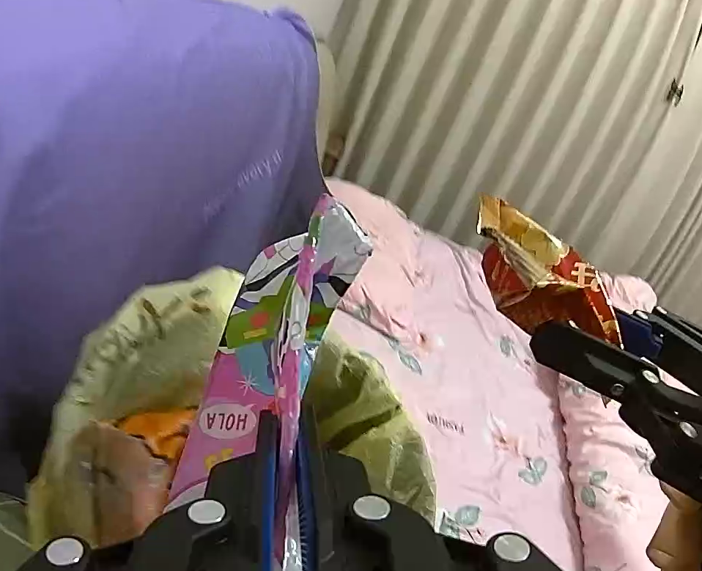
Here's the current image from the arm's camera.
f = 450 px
[request] Locate the open yellow-green trash bag with one point. It may not be in the frame, in which case answer skip.
[reply] (111, 361)
[request] Range to the spot at (67, 382)? Give it in inches.
[reply] 13.1
[request] Camera-to-spot at (407, 242) range? Give it in inches.
[reply] 54.5
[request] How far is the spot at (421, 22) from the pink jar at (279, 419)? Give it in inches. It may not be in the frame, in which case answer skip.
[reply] skip
